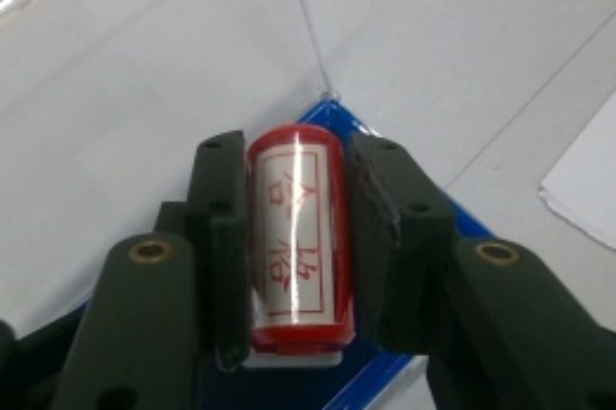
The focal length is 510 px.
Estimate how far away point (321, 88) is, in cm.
20.6
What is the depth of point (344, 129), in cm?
18.1
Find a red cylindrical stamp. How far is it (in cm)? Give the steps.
Position in the image: (304, 325)
Edge pixels: (297, 126), (302, 353)
Span in the image = √((302 - 297)² + (353 - 126)²) = 227 px
Physical span ≈ 4.7 cm
Distance = focal length × physical span / span in the image = 510 × 4.7 / 227 = 10.6 cm
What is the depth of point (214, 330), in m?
0.09
